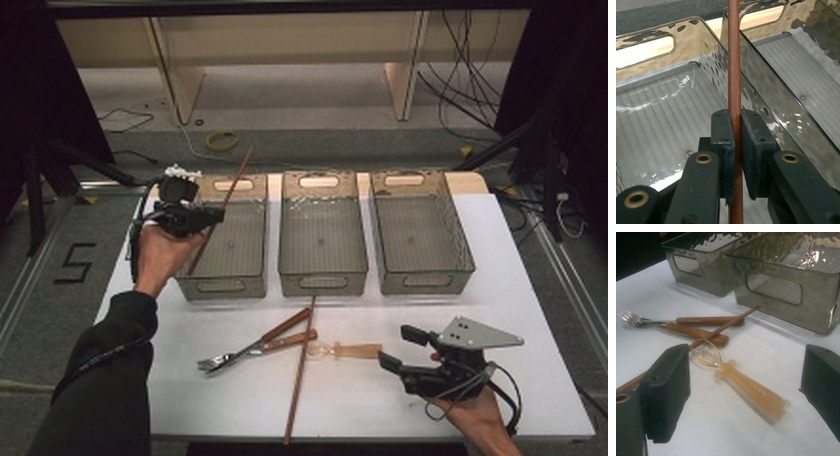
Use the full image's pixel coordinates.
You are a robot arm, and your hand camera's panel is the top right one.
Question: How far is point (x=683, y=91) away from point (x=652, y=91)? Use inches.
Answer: Around 1.7 inches

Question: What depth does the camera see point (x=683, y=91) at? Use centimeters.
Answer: Around 27.6 centimeters

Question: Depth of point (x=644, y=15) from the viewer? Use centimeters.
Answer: Around 131.1 centimeters

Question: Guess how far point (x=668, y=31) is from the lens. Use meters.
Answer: Around 0.241 meters

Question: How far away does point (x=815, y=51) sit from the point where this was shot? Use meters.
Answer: Around 0.346 meters

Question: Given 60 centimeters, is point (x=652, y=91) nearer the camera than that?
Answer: Yes

